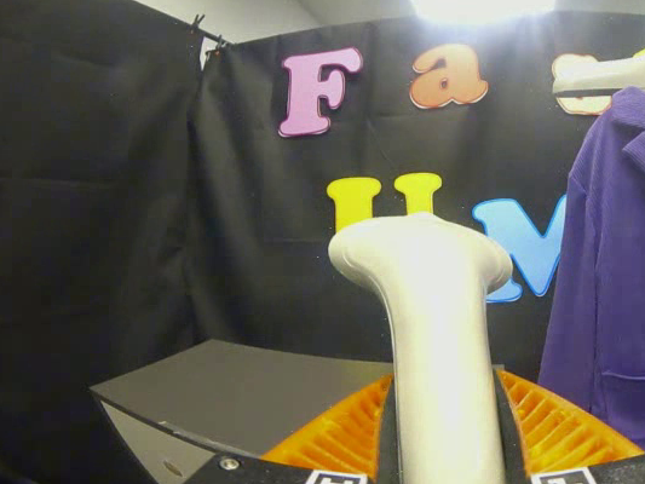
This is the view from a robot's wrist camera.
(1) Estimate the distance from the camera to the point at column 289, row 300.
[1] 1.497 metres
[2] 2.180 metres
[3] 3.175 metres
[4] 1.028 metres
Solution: 4
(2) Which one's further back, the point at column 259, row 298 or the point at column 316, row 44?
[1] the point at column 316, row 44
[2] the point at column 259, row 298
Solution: 2
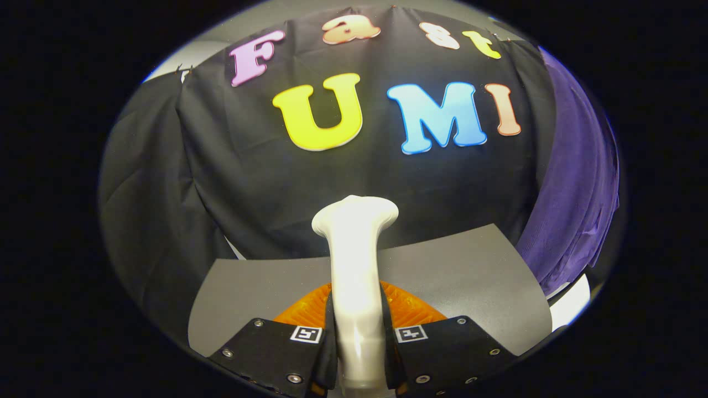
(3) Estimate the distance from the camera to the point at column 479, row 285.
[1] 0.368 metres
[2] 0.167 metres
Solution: 2
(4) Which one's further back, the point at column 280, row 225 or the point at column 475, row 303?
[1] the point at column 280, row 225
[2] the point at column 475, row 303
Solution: 1
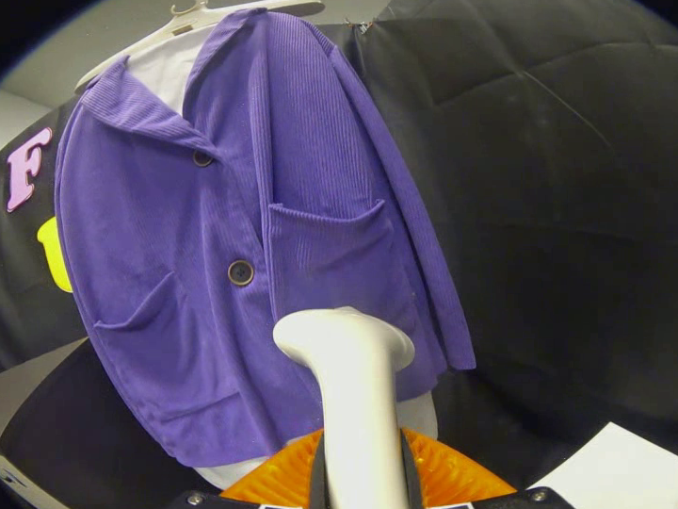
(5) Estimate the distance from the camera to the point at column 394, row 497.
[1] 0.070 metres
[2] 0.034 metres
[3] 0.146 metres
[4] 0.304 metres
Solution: 1
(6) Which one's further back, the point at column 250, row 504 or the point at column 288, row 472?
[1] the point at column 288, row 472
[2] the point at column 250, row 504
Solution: 1
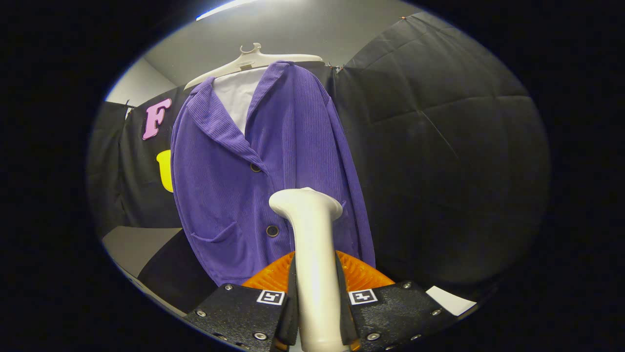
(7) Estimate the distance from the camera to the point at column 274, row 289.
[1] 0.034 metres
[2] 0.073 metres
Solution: 2
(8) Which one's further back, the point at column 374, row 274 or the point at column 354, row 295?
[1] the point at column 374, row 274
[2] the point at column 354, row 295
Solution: 1
